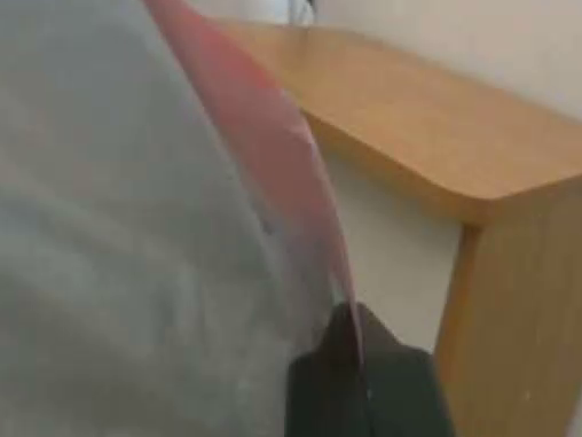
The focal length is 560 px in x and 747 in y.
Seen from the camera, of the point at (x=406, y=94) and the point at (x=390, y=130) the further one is the point at (x=406, y=94).
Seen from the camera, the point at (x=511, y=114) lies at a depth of 54 cm.
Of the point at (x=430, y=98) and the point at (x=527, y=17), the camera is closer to the point at (x=430, y=98).
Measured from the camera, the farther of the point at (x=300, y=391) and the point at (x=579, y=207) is the point at (x=579, y=207).
